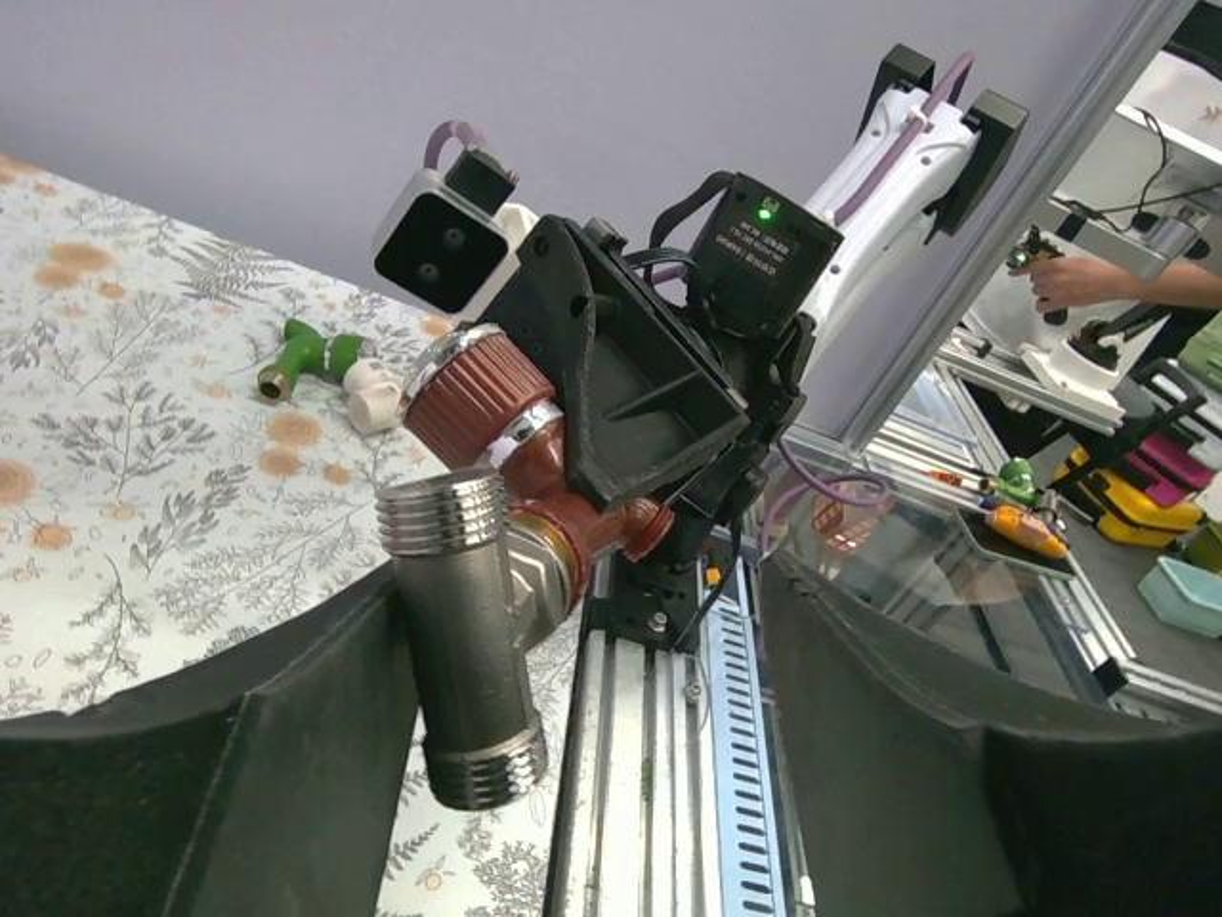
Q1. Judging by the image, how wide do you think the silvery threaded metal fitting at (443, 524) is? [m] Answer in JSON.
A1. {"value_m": 0.016}

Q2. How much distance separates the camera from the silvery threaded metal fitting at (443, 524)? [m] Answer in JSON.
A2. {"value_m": 0.108}

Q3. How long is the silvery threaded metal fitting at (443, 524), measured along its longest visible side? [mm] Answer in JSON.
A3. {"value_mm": 49}

